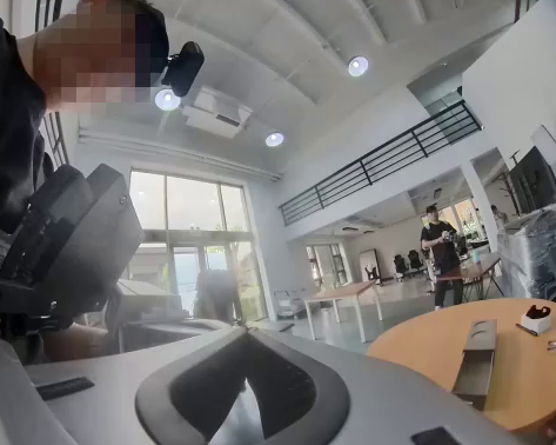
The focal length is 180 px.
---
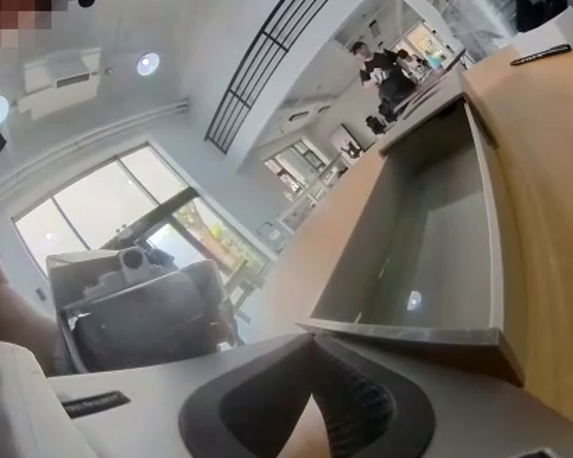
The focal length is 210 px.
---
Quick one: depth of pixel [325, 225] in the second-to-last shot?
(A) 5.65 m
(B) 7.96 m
(A)
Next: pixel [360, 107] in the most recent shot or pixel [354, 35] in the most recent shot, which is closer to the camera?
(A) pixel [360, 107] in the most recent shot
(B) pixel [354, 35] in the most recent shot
(B)
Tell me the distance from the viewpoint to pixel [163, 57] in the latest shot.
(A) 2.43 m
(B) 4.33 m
(B)
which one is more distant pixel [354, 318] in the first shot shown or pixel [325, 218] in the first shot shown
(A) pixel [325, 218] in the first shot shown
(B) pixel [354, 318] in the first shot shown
(A)
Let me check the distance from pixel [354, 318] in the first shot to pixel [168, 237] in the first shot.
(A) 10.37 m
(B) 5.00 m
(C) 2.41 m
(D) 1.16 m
(B)
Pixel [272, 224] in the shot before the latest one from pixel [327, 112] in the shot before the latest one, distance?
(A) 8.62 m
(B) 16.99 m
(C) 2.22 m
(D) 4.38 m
(D)
